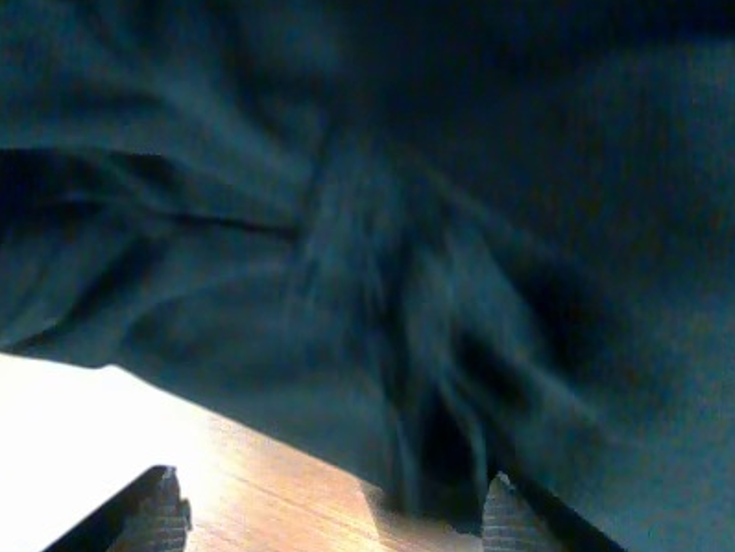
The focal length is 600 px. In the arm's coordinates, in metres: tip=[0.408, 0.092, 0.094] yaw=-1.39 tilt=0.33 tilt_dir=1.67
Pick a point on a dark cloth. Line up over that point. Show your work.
Dark cloth: at (471, 205)
Going straight down, the gripper lands at: (440, 275)
Gap right in the image ≈ 0.007 m
Gap up in the image ≈ 0.023 m
Image right, in the arm's axes = (cos(yaw), sin(yaw)) = (cos(-1.39), sin(-1.39)) = (0.180, -0.984)
Image up, in the arm's axes = (-sin(yaw), cos(yaw)) = (0.984, 0.180)
Move = gap right × image right + gap up × image up = 0.007 × (0.180, -0.984) + 0.023 × (0.984, 0.180) = (0.024, -0.003) m
Goal = tip + move = (0.408, 0.092) + (0.024, -0.003) = (0.432, 0.089) m
Length of the move = √(0.024² + (-0.003)²) = 0.024 m
Lined up already (within 0.02 m)? 0.024 ≥ 0.02, so no
